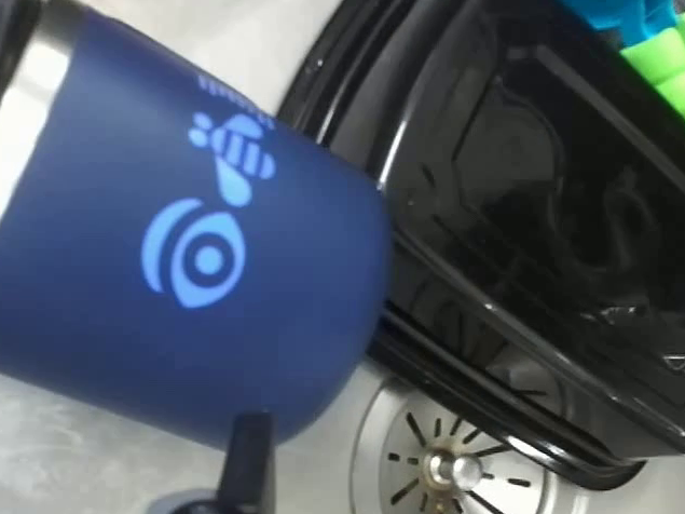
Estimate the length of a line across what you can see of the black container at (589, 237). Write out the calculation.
Real size ≈ 13.8 cm
Opposite edges: (397, 372), (643, 80)
Apparent size = sqrt((643 - 397)^2 + (372 - 80)^2) = 382 px
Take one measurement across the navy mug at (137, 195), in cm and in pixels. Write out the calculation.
Real size ≈ 8.0 cm
Opposite edges: (61, 392), (189, 64)
Apparent size = sqrt((189 - 61)^2 + (392 - 64)^2) = 352 px
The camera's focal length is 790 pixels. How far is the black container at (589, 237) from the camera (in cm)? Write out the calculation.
Distance from the camera = focal length * real size / apparent size = 790 * 13.8 / 382 = 28.5 cm
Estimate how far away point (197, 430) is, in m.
0.20
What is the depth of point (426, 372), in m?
0.29
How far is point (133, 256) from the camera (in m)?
0.16
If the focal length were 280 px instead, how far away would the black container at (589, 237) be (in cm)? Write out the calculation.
Distance from the camera = focal length * real size / apparent size = 280 * 13.8 / 382 = 10.1 cm
